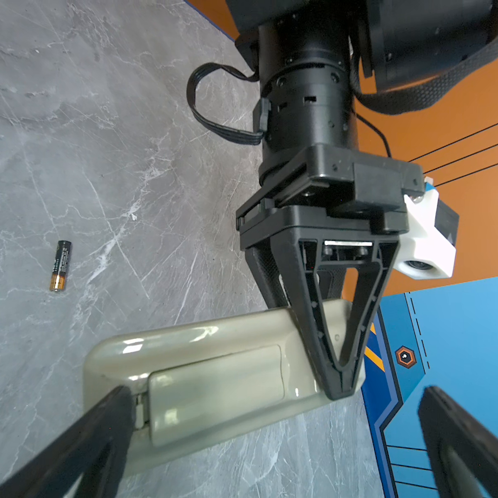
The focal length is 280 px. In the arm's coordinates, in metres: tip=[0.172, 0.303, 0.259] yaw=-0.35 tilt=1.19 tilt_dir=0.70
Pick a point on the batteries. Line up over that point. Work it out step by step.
Batteries: at (60, 266)
Spot straight below the gripper: (215, 399)
Offset right in the picture ~ -0.022 m
Offset up in the picture ~ 0.099 m
Picture right, in the arm's axes = (cos(yaw), sin(yaw)) = (cos(-0.35), sin(-0.35)) = (0.939, -0.343)
Picture up, in the arm's axes = (-sin(yaw), cos(yaw)) = (0.343, 0.939)
Move = offset right * picture right + offset up * picture up = -0.022 * (0.939, -0.343) + 0.099 * (0.343, 0.939) = (0.013, 0.101) m
New position = tip + move = (0.172, 0.303) + (0.013, 0.101) = (0.185, 0.404) m
Distance to move = sqrt(0.013**2 + 0.101**2) = 0.102 m
Lined up before moving (within 0.02 m)? 0.102 >= 0.02, so no
